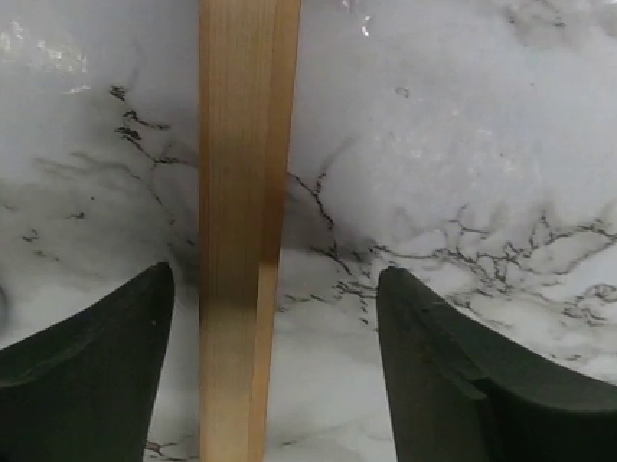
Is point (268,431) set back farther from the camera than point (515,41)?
yes
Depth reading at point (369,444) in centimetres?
20.8cm
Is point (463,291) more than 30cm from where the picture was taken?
no
